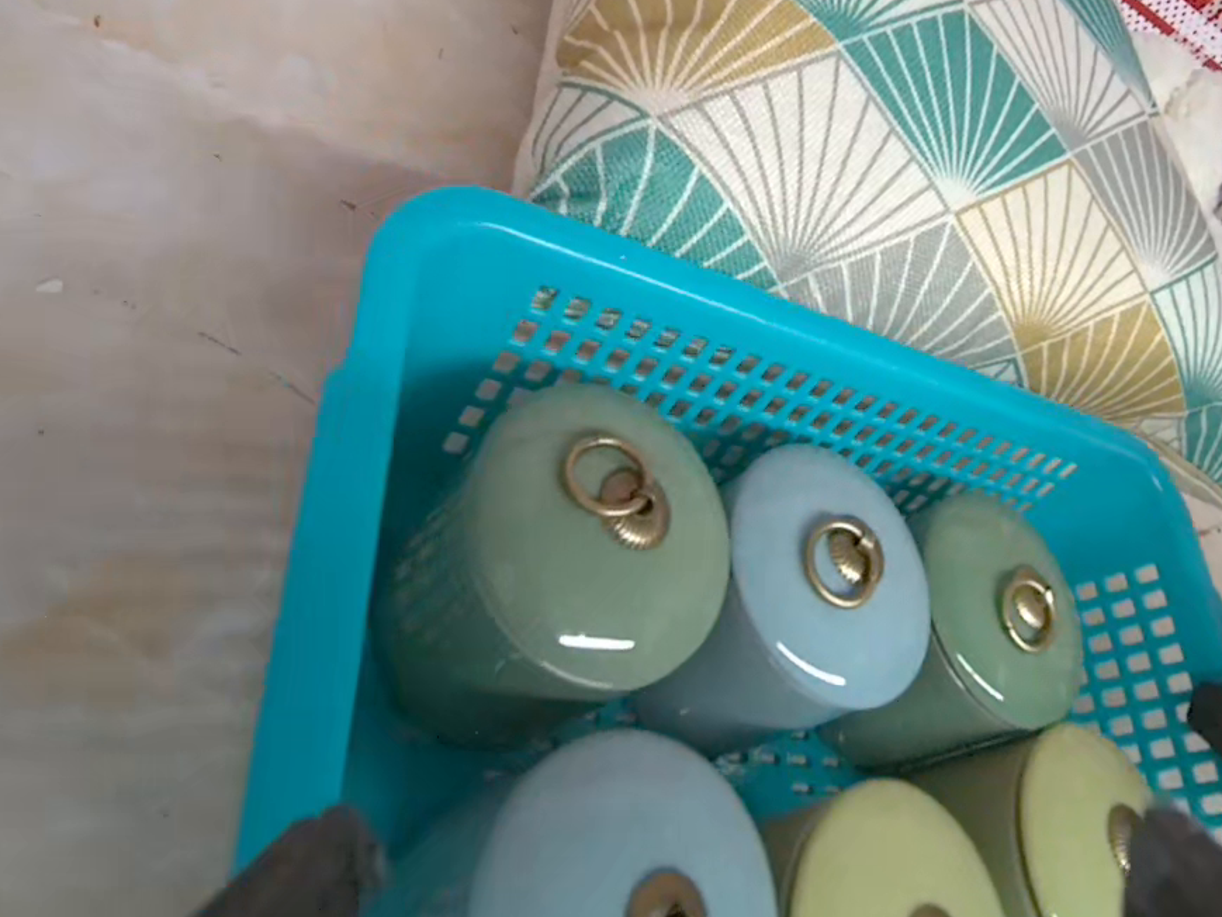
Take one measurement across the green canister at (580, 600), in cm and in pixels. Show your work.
True size ≈ 7.2 cm
Edges: (443, 501), (674, 668)
Size in pixels = sqrt((674 - 443)^2 + (668 - 501)^2) = 285 px
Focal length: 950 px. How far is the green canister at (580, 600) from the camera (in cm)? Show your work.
Depth = focal length * true size / size in pixels = 950 * 7.2 / 285 = 24.0 cm
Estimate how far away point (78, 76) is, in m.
0.319
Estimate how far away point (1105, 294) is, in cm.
40.1
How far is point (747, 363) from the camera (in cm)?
31.0
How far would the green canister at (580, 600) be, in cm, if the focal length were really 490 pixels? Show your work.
Depth = focal length * true size / size in pixels = 490 * 7.2 / 285 = 12.4 cm
